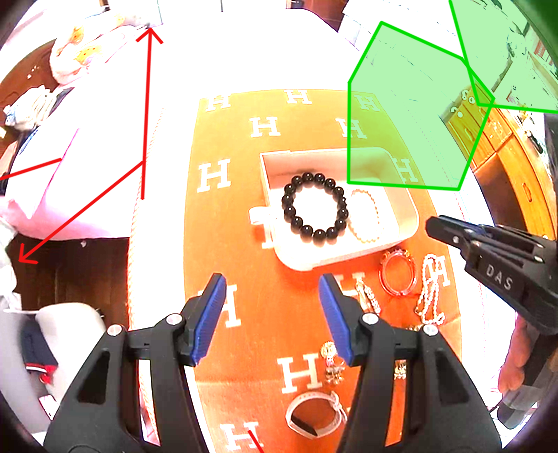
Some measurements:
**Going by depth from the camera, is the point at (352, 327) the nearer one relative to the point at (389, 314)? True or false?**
true

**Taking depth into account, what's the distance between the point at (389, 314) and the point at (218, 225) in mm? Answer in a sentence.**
That's roughly 263 millimeters.

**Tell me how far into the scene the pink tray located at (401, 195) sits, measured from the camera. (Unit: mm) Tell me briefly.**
About 272 millimeters from the camera.

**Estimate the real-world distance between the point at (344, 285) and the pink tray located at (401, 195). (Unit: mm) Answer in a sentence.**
It's about 153 millimeters.

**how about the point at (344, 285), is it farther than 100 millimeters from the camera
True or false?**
true

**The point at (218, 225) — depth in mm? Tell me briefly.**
Estimated at 283 millimeters.

